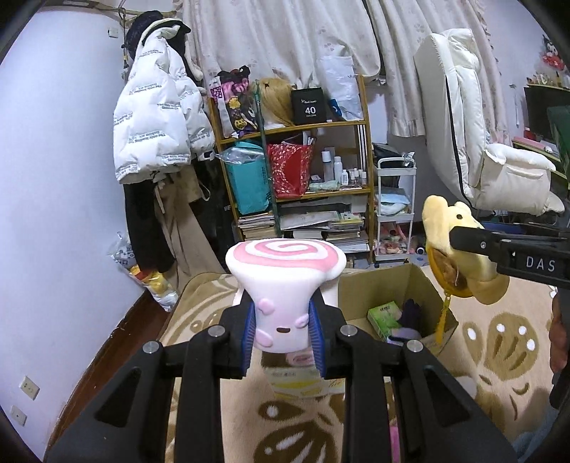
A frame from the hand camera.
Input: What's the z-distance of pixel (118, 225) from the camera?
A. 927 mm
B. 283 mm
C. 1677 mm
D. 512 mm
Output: A. 927 mm
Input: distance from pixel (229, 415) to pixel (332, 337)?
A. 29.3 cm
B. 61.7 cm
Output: A. 29.3 cm
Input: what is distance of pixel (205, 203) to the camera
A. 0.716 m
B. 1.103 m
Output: B. 1.103 m
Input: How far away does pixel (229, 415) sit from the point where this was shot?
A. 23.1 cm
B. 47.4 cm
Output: A. 23.1 cm
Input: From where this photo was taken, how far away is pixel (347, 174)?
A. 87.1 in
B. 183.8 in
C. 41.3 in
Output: C. 41.3 in
